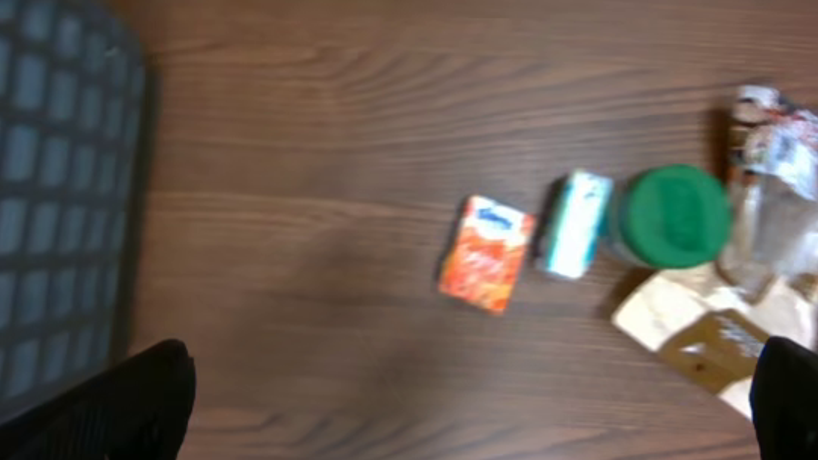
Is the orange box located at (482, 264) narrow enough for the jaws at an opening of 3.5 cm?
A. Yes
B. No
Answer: B.
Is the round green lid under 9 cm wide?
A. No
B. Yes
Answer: B.
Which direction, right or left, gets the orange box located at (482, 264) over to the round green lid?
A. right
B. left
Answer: A.
